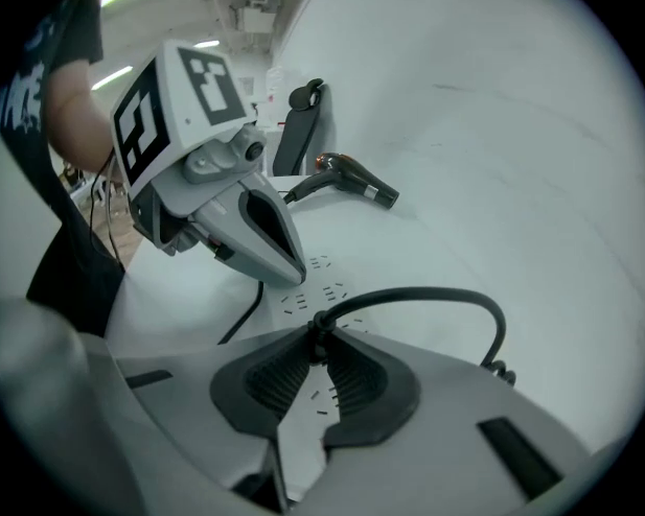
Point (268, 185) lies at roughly 140 mm from the camera.
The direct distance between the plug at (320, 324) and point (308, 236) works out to 176 mm.
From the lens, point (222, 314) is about 153 mm away.
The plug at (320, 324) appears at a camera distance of 101 mm.
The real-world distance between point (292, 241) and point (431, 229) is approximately 328 mm.
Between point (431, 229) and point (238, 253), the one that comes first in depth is point (238, 253).
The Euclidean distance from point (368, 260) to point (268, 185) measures 169 mm.
